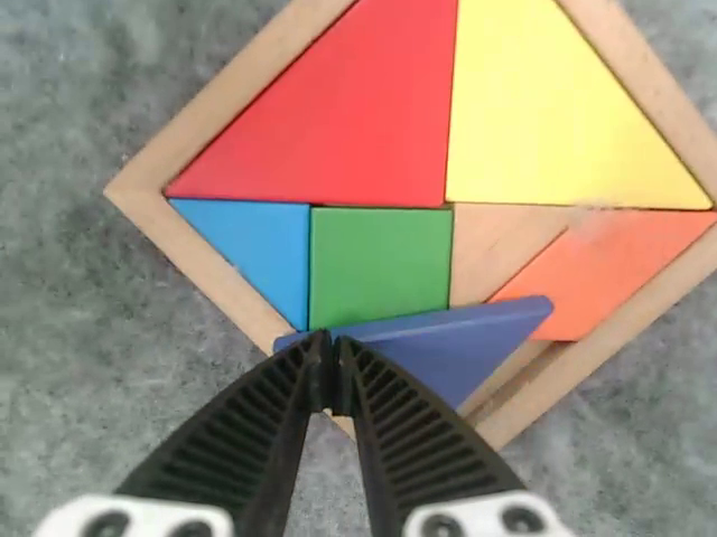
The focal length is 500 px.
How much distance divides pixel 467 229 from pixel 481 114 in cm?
2.8

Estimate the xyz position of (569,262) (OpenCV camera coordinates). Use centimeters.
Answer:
(5.2, -0.2, 13.1)

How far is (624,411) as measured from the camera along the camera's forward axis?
0.148 metres

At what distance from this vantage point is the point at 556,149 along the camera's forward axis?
126 mm

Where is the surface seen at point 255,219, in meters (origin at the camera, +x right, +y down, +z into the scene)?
(-0.028, -0.012, 0.125)

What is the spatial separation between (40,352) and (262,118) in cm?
8.8

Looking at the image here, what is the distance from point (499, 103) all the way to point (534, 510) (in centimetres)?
9.0

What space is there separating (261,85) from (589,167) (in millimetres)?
83

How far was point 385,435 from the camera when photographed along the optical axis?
0.094 metres

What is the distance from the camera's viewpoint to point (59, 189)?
0.130 meters

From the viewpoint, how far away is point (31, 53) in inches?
4.88

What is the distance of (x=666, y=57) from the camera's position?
0.432 feet

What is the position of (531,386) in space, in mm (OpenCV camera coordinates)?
(44, 32, 137)

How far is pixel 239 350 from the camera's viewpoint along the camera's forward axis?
0.140m

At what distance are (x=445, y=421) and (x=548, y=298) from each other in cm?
5.3

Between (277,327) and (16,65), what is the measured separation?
9.1cm

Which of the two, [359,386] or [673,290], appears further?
[673,290]

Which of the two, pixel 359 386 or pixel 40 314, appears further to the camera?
pixel 40 314

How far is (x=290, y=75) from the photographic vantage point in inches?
4.71

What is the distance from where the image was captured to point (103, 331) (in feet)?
0.450
